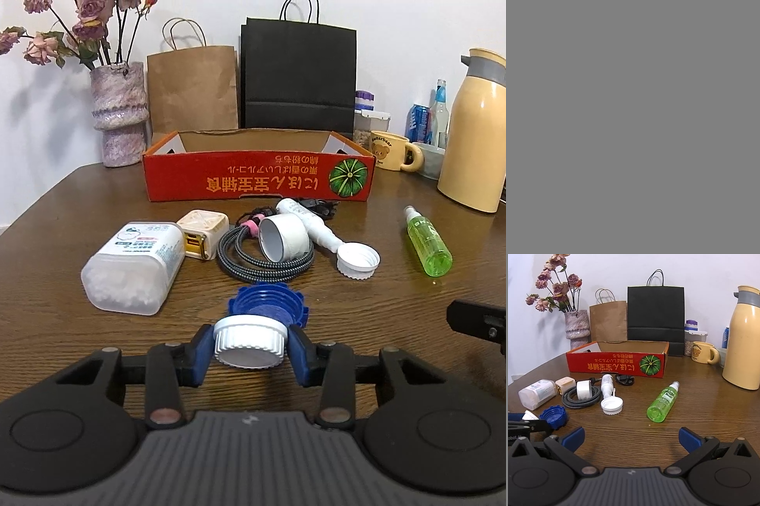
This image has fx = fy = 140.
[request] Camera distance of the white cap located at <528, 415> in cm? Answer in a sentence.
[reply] The white cap located at <528, 415> sits about 17.8 centimeters away.
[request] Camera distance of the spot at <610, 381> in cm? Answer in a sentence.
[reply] The spot at <610, 381> sits about 33.1 centimeters away.
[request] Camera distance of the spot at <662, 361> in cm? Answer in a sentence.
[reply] The spot at <662, 361> sits about 38.4 centimeters away.
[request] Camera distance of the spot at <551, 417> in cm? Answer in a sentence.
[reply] The spot at <551, 417> sits about 22.2 centimeters away.
